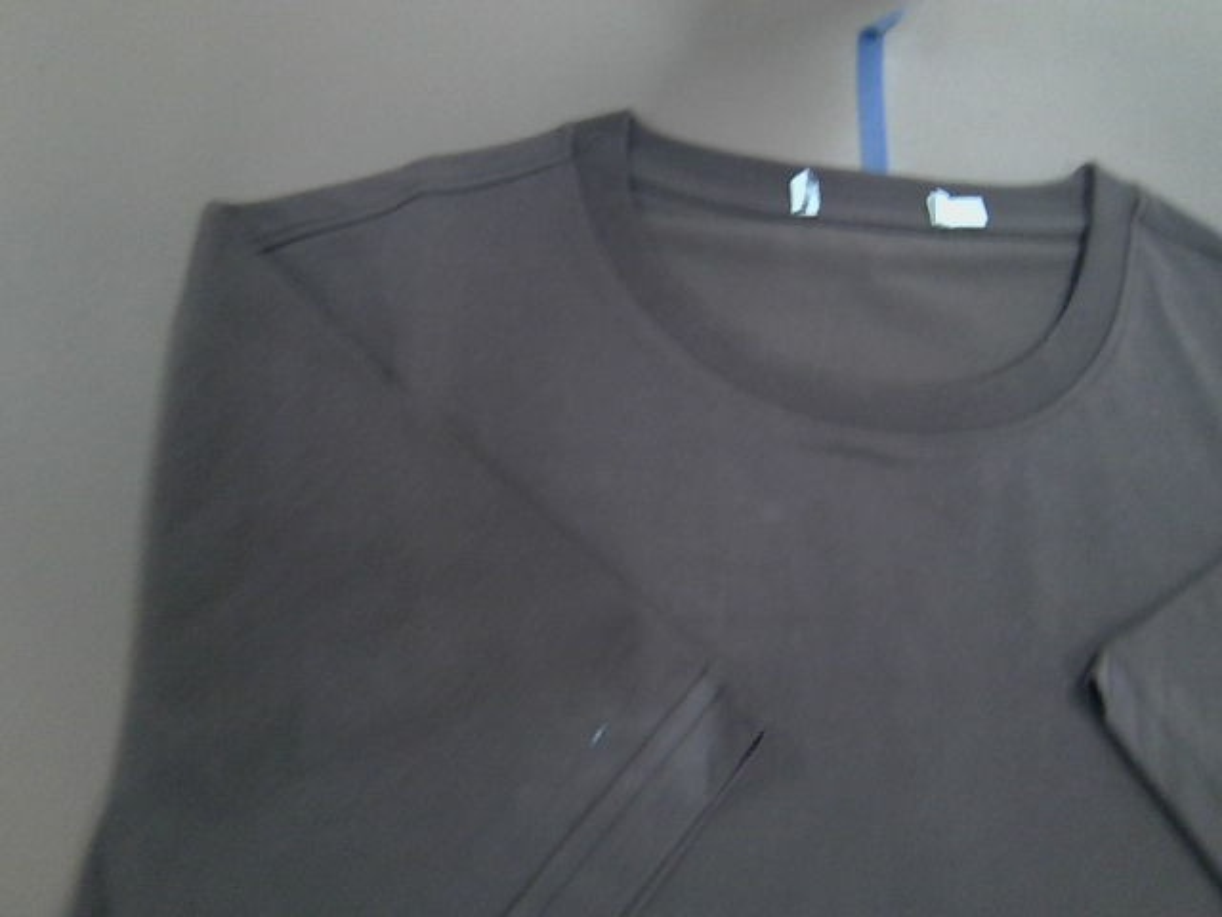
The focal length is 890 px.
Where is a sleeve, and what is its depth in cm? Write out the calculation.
Location: (405, 705)
Endpoints: (146, 557), (712, 658)
Apparent span = √((712 - 146)² + (658 - 557)²) = 575 px
Real span ≈ 15.7 cm
Distance from the camera = focal length · real span / apparent span = 890 · 15.7 / 575 = 24.3 cm
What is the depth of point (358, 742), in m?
0.230
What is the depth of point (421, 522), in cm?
25.1
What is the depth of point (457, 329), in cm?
27.3
